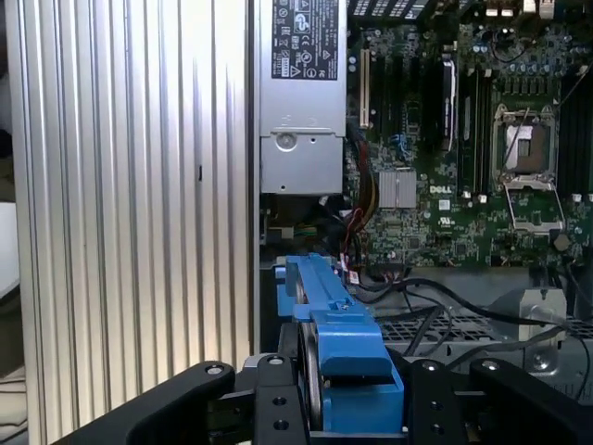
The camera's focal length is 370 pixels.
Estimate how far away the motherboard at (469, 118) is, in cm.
43.6
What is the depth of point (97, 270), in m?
0.462
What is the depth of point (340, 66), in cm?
28.1
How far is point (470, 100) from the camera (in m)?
0.425
